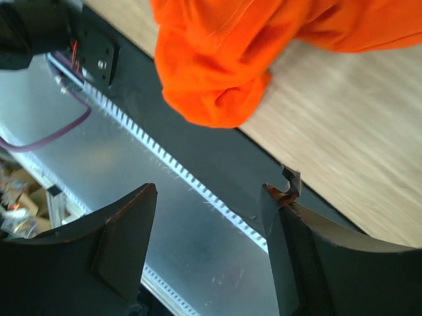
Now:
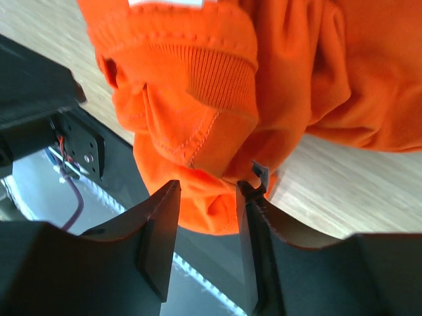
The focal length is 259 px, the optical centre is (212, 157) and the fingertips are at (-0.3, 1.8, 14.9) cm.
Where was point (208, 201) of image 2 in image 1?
[217, 93]
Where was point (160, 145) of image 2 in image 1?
[197, 34]
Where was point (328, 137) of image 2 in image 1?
[310, 41]
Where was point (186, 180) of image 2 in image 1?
[204, 71]
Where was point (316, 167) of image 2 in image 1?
[299, 67]
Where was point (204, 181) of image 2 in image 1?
[220, 73]
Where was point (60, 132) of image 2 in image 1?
[74, 37]
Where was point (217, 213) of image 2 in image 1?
[222, 105]
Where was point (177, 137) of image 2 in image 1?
[211, 25]
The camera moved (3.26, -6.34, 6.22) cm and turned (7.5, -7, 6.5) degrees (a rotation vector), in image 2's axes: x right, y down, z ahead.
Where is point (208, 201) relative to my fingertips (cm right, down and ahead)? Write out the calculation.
Same point in image 1: (217, 93)
Lens distortion: small
Without the rotation = (217, 93) rotated by (-7.5, 7, -6.5) degrees = (243, 126)
Parallax in y = 126 - 201 = -75 px
Pixels from centre = 126 - 157 = -31 px
Depth = (focal length · move down - pixels from centre · move ahead) / parallax = (259 · (-6.34) - (-31) · 6.22) / (-75) = (-1642.06 - (-192.82)) / (-75) = -1449.24 / (-75) = 19.3 cm
Right of the camera = (x - centre x) · depth / focal length = (208 - 212) · 19.3 / 259 = -0.3 cm
Down from the camera = (y - centre y) · depth / focal length = (201 - 157) · 19.3 / 259 = 3.3 cm
From the fingertips = (right, down, depth) - fingertips = (-0.3, 3.3, 19.3) - (-0.3, 1.8, 14.9) = (0.0, 1.5, 4.4) cm
Between the fingers? no
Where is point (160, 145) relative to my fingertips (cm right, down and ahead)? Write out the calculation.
Same point in image 1: (197, 34)
Lens distortion: small
Without the rotation = (197, 34) rotated by (-7.5, 7, -6.5) degrees = (217, 74)
Parallax in y = 74 - 145 = -71 px
Pixels from centre = 74 - 157 = -83 px
Depth = (focal length · move down - pixels from centre · move ahead) / parallax = (259 · (-6.34) - (-83) · 6.22) / (-71) = (-1642.06 - (-516.26)) / (-71) = -1125.8 / (-71) = 15.9 cm
Right of the camera = (x - centre x) · depth / focal length = (160 - 212) · 15.9 / 259 = -3.2 cm
Down from the camera = (y - centre y) · depth / focal length = (145 - 157) · 15.9 / 259 = -0.7 cm
From the fingertips = (right, down, depth) - fingertips = (-3.2, -0.7, 15.9) - (-0.3, 1.8, 14.9) = (-2.9, -2.5, 1.0) cm
Between the fingers? no
